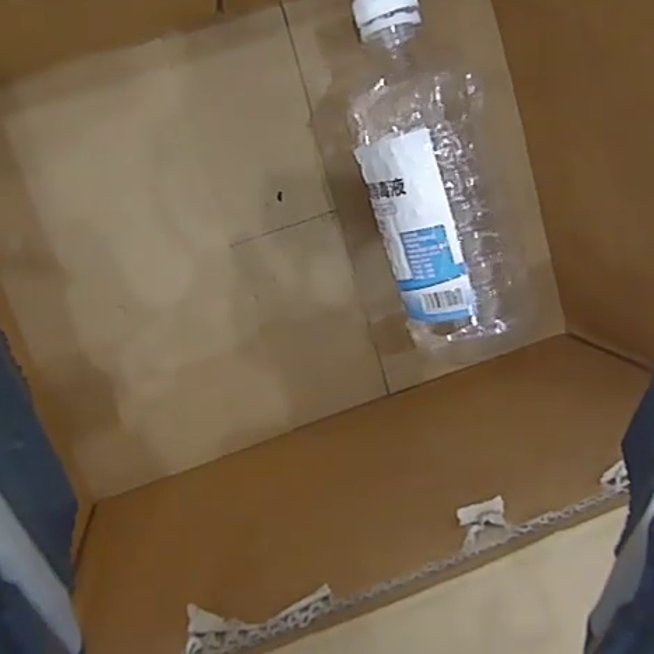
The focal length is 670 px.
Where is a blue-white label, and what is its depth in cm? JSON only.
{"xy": [409, 203], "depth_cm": 31.1}
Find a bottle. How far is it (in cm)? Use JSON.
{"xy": [416, 111], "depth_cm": 30.9}
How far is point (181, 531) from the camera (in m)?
0.305
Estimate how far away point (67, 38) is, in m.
0.280
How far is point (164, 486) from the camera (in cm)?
35.8
